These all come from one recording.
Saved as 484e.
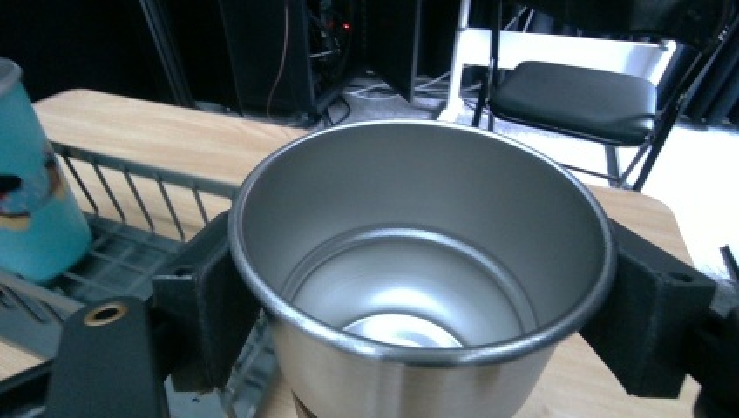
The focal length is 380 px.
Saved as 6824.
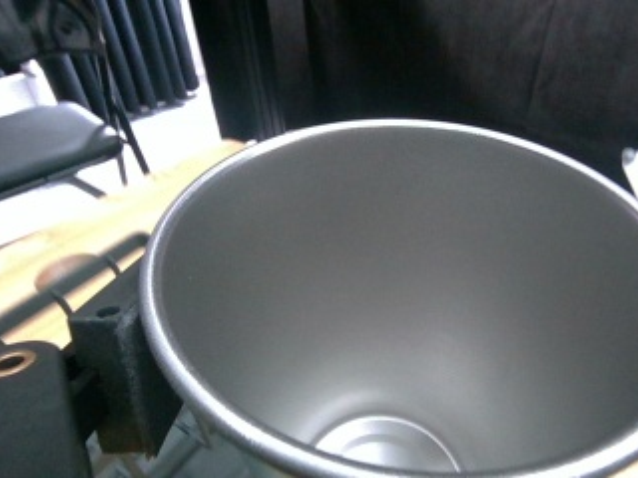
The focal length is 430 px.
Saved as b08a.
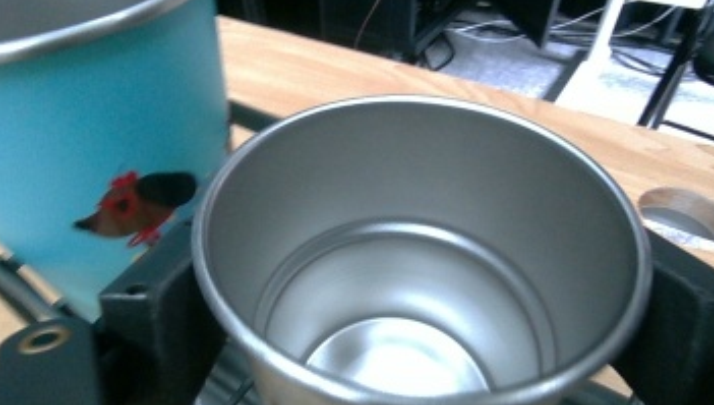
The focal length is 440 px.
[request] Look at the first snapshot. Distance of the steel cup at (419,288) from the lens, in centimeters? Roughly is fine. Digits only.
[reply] 13
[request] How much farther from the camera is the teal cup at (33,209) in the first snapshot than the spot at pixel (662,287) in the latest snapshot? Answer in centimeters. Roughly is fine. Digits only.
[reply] 14
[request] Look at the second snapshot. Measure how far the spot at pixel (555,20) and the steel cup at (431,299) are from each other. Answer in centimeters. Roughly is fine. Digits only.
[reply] 108
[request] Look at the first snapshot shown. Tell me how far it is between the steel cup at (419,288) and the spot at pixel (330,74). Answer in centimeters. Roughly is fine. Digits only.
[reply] 186
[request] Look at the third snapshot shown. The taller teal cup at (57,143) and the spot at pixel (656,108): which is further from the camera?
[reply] spot at pixel (656,108)
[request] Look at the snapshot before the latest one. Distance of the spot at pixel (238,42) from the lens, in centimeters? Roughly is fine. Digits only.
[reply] 131
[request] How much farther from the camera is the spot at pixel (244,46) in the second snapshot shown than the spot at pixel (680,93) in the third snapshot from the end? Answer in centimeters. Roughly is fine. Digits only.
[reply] 51
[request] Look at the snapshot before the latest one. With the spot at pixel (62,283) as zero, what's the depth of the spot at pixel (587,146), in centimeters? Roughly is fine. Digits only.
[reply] 63
